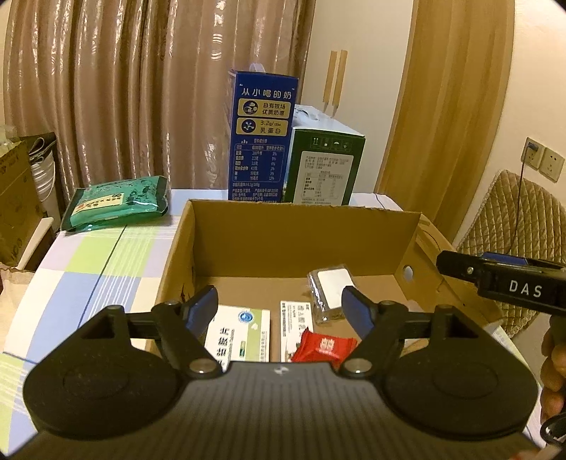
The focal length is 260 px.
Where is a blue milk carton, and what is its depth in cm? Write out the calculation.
Pixel: (261, 138)
Edges: (229, 135), (290, 138)
Apparent span = √((290 - 229)² + (138 - 135)²) = 61 px
Actual span ≈ 9.2 cm
Distance = focal length × actual span / apparent span = 260 × 9.2 / 61 = 39.2 cm
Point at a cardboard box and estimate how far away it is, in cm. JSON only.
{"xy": [301, 230], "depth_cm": 33.8}
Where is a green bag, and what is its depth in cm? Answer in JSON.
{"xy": [117, 203], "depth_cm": 40.8}
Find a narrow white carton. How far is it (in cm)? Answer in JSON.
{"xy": [295, 318], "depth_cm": 29.8}
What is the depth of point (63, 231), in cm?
38.1
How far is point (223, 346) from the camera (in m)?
0.256
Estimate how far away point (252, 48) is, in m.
1.075
